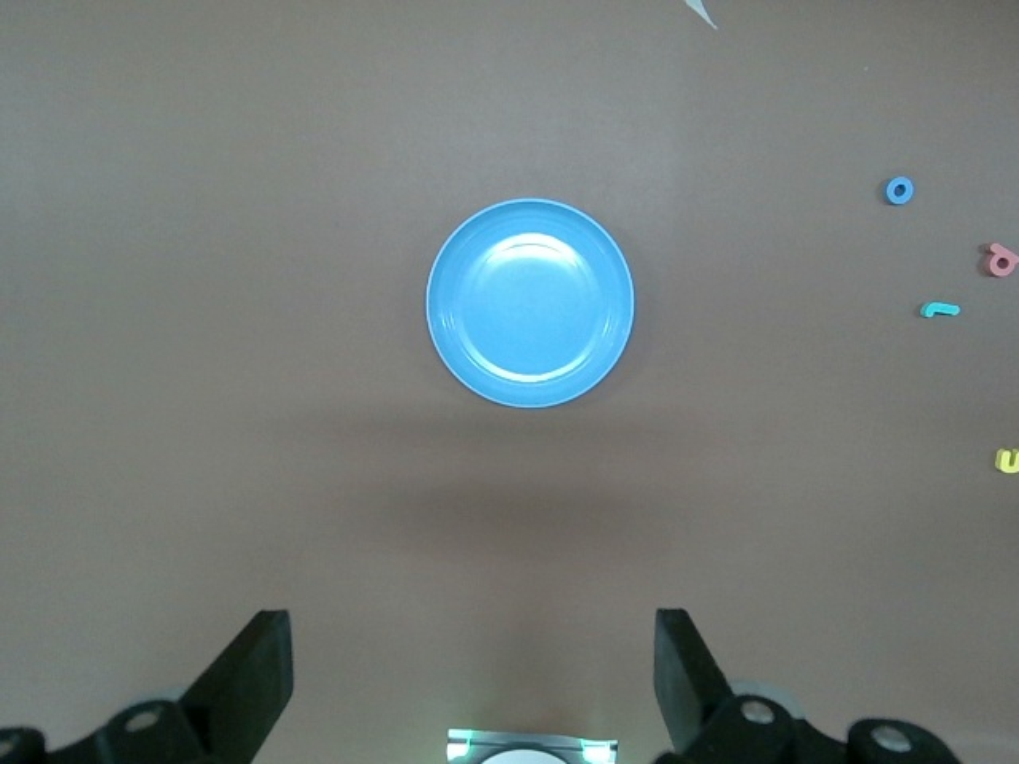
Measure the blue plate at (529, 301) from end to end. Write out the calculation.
Actual span ≈ 19.7 cm
Edges: (530, 199), (530, 406)
Span in the image = 406 - 199 = 207 px
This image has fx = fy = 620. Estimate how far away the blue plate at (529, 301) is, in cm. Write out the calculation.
Depth = focal length * actual span / span in the image = 620 * 19.7 / 207 = 59.0 cm
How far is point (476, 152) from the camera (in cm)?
58.2
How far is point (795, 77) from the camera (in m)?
0.57
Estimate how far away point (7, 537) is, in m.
0.66
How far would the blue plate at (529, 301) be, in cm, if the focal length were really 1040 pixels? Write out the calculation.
Depth = focal length * actual span / span in the image = 1040 * 19.7 / 207 = 99.0 cm
